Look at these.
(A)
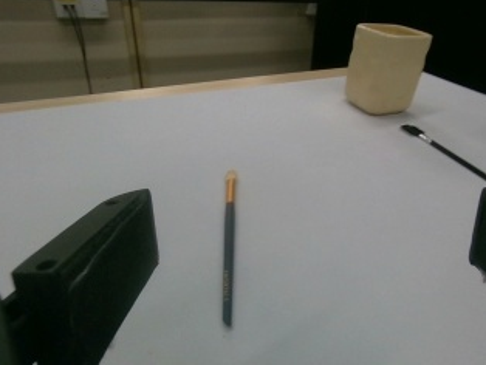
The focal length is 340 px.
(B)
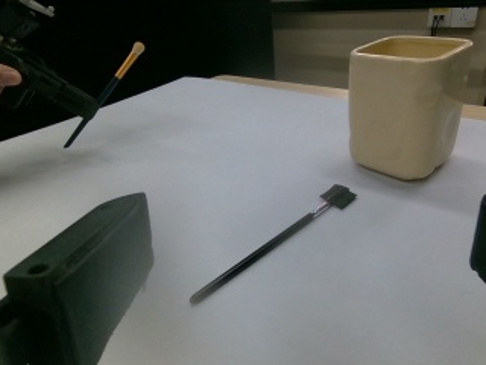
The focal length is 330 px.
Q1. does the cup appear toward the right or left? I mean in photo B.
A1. right

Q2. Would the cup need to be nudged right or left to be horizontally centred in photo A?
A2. left

